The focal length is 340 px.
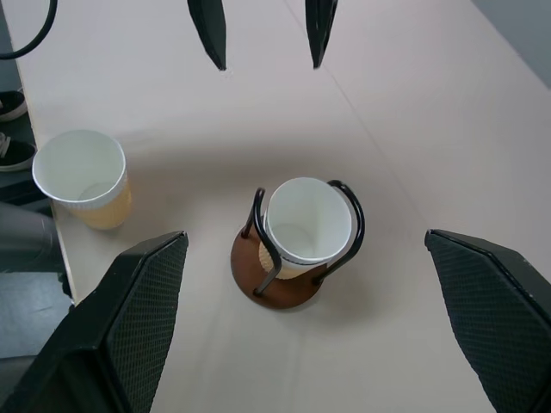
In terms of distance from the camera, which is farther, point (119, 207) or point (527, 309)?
point (119, 207)

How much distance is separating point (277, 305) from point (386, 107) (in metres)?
0.320

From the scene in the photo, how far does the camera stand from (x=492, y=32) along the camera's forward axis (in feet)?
2.022

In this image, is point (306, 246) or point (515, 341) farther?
point (306, 246)

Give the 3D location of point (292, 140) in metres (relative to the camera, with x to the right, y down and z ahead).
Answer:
(0.027, -0.083, 0.430)

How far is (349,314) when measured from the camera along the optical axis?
345 mm

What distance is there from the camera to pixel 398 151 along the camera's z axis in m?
0.451

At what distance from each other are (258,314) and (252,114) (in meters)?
0.246

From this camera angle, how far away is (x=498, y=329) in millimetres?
71

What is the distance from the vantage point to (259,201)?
0.267 m

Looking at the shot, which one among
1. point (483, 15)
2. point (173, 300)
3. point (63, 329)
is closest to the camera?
point (63, 329)

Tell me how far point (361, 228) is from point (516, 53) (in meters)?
0.575

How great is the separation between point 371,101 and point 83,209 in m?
0.389

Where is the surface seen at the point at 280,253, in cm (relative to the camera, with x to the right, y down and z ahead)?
(0.7, 3.6, 26.5)

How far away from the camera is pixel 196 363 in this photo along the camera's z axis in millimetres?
307

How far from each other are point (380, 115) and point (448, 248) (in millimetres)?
417

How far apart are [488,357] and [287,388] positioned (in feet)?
0.896

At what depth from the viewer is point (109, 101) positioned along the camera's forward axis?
401mm

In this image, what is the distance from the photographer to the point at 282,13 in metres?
0.519

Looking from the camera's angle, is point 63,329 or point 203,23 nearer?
point 63,329

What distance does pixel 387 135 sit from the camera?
0.459m

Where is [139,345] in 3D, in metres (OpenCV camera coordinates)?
(-0.026, 0.028, 0.068)

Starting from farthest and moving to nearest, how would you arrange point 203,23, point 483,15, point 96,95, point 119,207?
point 483,15, point 96,95, point 119,207, point 203,23
